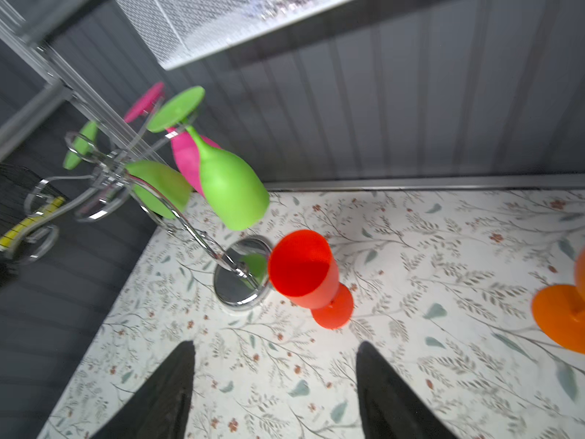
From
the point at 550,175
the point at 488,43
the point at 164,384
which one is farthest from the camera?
the point at 550,175

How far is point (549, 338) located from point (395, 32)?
0.398 meters

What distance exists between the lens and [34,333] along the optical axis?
0.523 meters

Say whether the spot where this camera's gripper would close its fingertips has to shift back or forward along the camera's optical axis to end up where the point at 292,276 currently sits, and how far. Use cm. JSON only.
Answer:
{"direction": "forward", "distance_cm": 24.9}

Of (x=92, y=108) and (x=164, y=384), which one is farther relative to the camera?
(x=92, y=108)

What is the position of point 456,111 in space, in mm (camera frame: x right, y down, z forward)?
(246, -153, 386)

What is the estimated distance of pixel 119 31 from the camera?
0.419 metres

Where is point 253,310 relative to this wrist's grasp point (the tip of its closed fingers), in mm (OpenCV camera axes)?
(-70, 117, 382)

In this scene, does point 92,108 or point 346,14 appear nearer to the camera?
point 346,14

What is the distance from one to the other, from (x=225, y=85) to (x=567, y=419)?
62.7 cm

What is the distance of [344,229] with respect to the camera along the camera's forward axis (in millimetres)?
496

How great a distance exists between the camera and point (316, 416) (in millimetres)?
358

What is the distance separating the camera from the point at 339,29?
333 mm

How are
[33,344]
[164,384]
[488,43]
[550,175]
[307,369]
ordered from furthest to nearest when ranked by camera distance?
[33,344], [550,175], [307,369], [488,43], [164,384]

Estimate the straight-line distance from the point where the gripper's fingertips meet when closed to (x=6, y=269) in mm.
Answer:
217

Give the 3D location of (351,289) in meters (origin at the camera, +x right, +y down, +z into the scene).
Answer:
(0.100, 0.111, 0.431)

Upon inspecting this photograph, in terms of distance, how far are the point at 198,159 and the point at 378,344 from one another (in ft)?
1.241

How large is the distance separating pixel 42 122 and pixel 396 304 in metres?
0.805

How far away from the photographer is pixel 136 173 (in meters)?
0.383

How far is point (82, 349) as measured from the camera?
60.7 cm

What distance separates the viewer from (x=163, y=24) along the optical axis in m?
0.253

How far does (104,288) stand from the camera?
644 mm

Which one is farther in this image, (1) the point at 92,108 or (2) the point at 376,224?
(1) the point at 92,108

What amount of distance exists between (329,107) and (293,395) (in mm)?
445

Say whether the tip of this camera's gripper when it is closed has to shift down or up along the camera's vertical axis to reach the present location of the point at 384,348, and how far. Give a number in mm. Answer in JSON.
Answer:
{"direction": "down", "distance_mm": 126}

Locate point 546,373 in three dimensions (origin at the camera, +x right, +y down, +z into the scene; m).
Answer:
(0.288, 0.163, 0.306)

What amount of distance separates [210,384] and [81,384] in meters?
0.355
